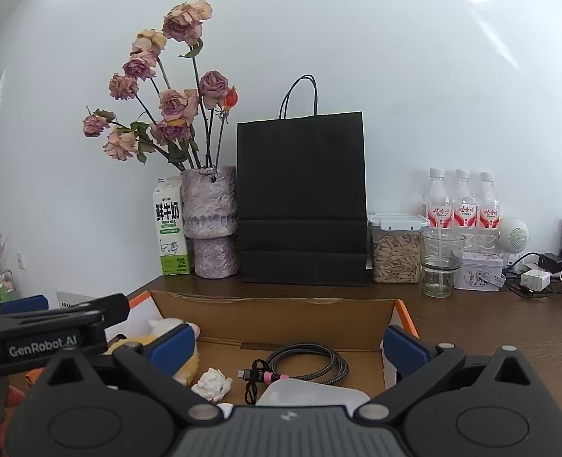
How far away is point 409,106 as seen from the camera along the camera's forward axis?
0.549 meters

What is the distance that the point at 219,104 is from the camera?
499 mm

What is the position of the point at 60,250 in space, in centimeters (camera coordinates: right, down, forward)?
(-89.1, 6.4, 92.2)

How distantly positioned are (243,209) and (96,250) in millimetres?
637

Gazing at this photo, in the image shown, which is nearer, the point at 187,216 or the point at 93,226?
the point at 187,216

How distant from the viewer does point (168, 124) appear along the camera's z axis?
47.5 centimetres

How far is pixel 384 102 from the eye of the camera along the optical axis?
0.562 metres

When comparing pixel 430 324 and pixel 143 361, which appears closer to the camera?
pixel 143 361

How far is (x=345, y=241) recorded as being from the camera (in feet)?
1.721

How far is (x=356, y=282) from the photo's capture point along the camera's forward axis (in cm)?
53.1

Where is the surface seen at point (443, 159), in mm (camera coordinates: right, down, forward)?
(349, -159, 549)

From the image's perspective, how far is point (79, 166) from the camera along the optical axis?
0.815m

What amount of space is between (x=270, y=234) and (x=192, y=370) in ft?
1.113

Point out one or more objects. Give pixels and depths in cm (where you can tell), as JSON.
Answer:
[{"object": "black bag", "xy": [303, 198], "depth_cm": 53.9}, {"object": "plush toy", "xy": [169, 325]}, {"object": "crumpled white tissue", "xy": [212, 384], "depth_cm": 24.8}, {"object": "cardboard box", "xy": [273, 308], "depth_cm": 33.1}, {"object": "coiled braided cable", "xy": [309, 362]}]

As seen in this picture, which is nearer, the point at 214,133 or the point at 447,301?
the point at 447,301

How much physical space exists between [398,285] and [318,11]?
0.651 meters

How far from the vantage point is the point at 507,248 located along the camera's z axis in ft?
1.602

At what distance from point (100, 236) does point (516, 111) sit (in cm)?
124.1
